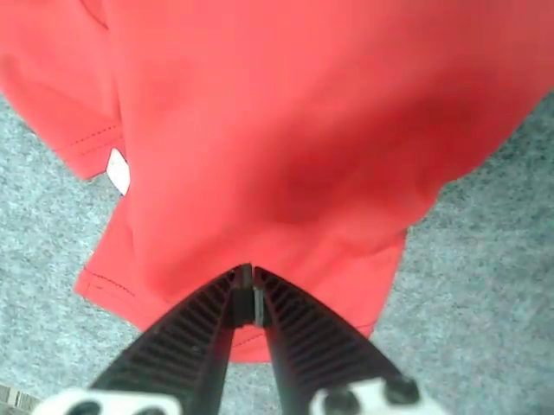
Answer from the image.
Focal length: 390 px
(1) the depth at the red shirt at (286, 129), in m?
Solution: ~0.118 meters.
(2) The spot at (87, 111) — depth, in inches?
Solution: ~6.7 inches.
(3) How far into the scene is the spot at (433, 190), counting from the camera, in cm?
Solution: ~15.7 centimeters.
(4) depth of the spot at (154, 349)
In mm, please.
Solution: ~90 millimeters.
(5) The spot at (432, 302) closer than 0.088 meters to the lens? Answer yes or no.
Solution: No.
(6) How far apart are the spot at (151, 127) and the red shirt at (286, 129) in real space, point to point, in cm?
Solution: ~4.3 centimeters.
